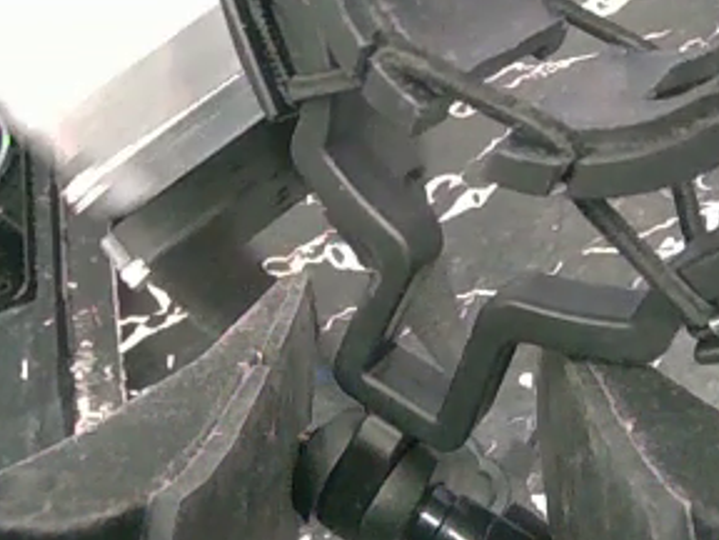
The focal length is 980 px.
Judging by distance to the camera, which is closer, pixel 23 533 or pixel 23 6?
pixel 23 533

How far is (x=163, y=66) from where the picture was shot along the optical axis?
145 millimetres

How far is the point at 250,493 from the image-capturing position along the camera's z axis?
9.5 cm

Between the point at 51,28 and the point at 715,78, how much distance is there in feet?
0.32

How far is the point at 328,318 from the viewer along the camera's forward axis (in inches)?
19.42

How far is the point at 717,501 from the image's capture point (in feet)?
0.23

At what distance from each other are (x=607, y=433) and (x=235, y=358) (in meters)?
0.04

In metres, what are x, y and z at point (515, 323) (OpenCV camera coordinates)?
(0.019, 0.006, 0.119)

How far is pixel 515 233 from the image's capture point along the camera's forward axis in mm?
479

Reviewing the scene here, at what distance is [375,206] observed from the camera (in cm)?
11.9

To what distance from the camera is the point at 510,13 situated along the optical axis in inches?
4.52

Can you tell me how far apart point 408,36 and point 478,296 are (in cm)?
37.1

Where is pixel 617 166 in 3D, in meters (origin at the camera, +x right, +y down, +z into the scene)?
(0.025, -0.010, 0.094)

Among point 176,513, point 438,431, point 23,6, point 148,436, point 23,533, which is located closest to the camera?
point 23,533

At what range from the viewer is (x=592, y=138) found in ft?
0.32

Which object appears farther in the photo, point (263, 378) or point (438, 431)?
point (438, 431)

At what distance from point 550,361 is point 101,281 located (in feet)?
1.50

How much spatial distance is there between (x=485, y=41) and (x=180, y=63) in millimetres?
54

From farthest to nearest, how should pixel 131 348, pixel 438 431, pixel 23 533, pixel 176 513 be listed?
pixel 131 348 > pixel 438 431 > pixel 176 513 > pixel 23 533

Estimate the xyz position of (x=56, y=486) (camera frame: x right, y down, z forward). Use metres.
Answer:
(-0.023, 0.016, 0.077)

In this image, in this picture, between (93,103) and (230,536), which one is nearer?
(230,536)

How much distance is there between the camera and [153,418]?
9.5 cm

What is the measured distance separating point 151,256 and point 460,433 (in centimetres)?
8.9
